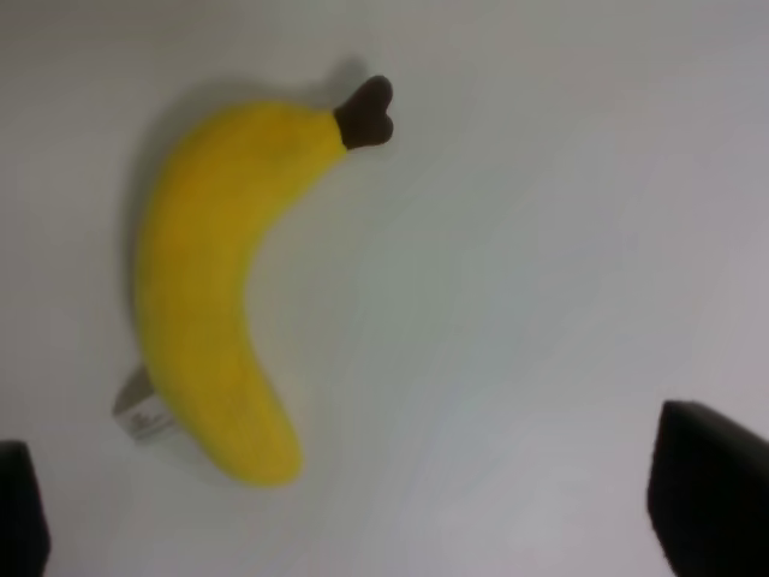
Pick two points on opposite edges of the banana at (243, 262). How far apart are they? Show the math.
Real size ≈ 14.6 cm
Opposite edges: (196, 438), (286, 104)
Size in the image = sqrt((286 - 196)^2 + (438 - 104)^2) = 346 px
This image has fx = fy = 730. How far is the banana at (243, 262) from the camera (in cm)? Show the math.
Depth = focal length * real size / size in the image = 730 * 14.6 / 346 = 30.8 cm
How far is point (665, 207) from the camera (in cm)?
36.2
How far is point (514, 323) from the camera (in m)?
0.36
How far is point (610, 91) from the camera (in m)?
0.35
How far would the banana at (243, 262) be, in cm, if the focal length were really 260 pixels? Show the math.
Depth = focal length * real size / size in the image = 260 * 14.6 / 346 = 11.0 cm
